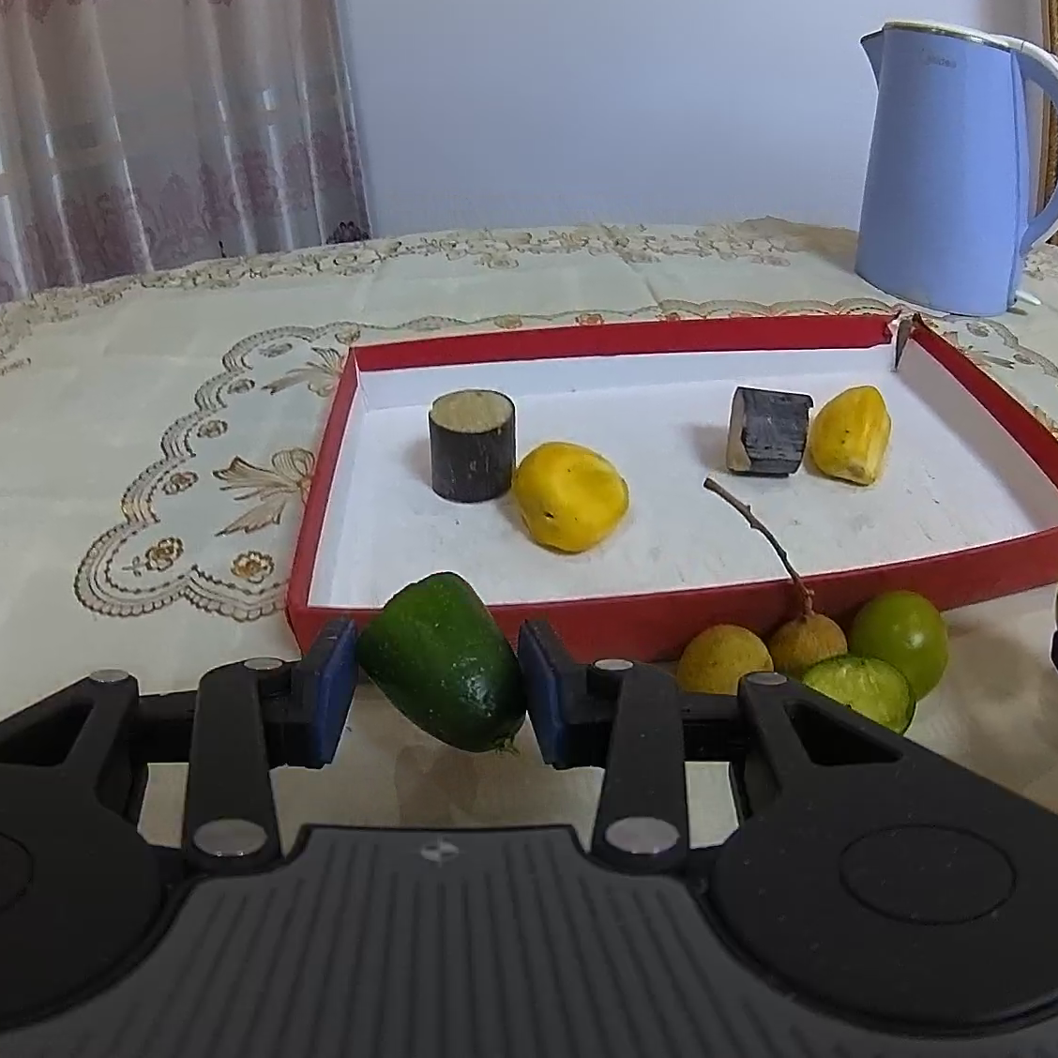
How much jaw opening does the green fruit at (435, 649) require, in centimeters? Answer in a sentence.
For the green fruit at (435, 649), the width is 2.5 cm.
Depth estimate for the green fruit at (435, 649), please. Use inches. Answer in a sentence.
In this image, the depth of the green fruit at (435, 649) is roughly 5.2 in.
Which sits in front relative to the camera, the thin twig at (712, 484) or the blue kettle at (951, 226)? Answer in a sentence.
From the camera's viewpoint, the closer of the thin twig at (712, 484) and the blue kettle at (951, 226) is the thin twig.
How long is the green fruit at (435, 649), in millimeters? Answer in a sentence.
In the real world, the longest dimension of the green fruit at (435, 649) is about 38 mm.
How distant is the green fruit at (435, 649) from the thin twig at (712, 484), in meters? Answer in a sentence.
The vector from the thin twig at (712, 484) to the green fruit at (435, 649) has a length of 0.180 m.
